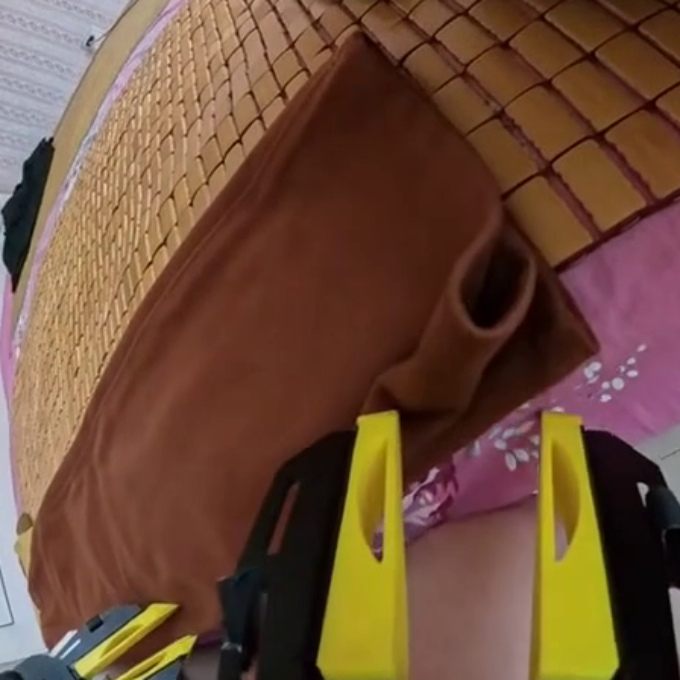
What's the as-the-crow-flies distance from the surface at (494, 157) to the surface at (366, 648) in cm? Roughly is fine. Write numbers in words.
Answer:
nineteen centimetres
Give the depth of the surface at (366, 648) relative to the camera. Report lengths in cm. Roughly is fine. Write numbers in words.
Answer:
six centimetres
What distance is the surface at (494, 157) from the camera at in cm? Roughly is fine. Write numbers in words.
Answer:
eighteen centimetres
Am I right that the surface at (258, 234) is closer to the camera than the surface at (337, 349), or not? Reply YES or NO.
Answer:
NO
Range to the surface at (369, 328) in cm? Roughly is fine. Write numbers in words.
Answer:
twenty centimetres
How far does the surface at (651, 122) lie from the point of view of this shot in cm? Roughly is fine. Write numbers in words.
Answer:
thirteen centimetres
